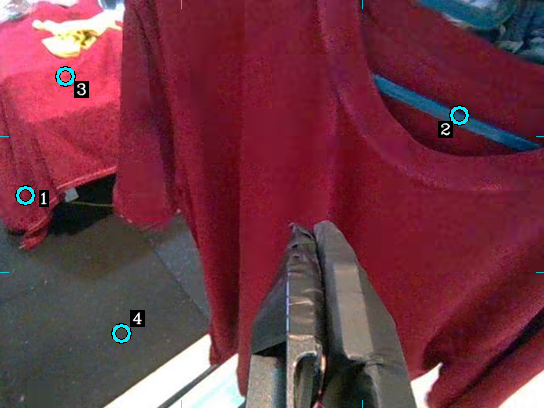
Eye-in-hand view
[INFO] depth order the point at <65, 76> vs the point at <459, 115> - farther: the point at <65, 76>
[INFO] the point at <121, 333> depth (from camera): 91cm
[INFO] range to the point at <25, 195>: 103cm
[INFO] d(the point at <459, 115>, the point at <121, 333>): 96cm
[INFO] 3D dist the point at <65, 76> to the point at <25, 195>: 37cm
